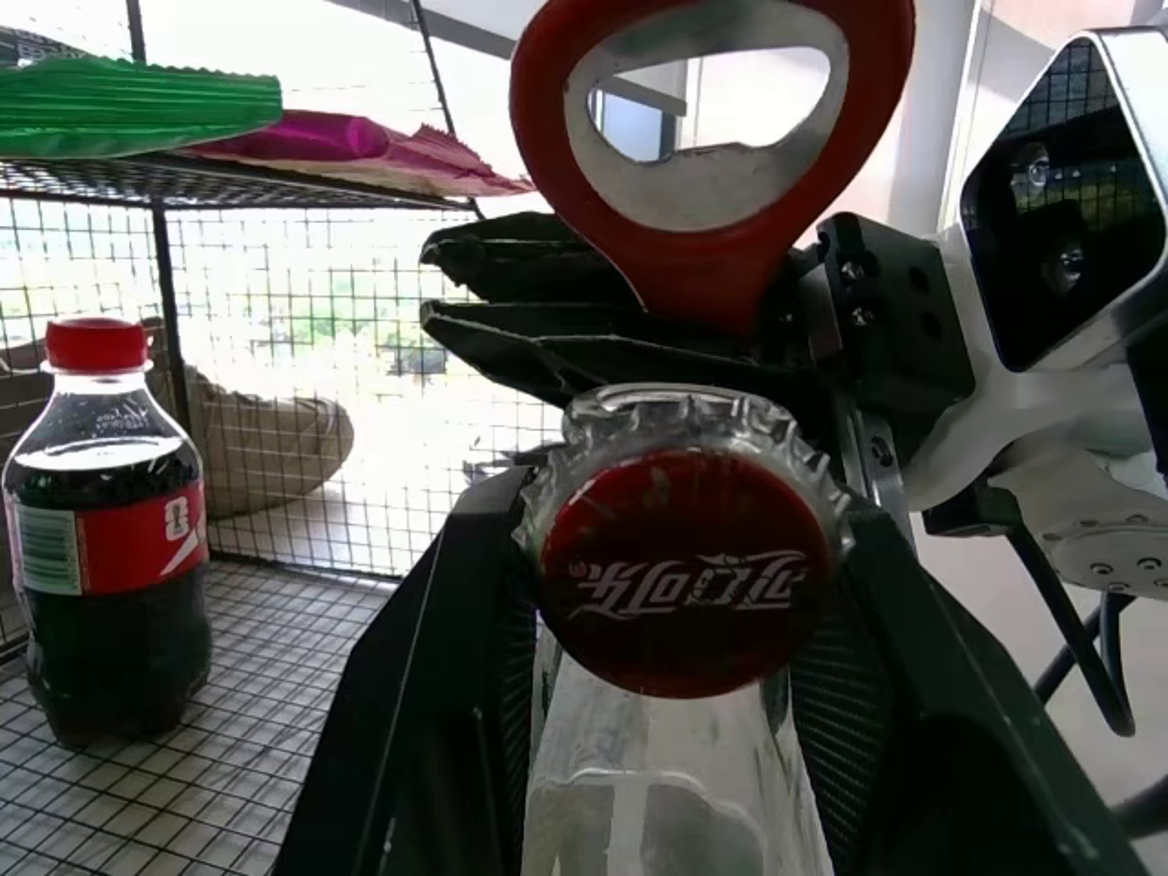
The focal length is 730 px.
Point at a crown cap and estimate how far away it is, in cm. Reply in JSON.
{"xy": [681, 564], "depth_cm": 6.9}
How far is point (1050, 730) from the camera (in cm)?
6.1
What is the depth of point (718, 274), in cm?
9.1
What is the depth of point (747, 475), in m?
0.07
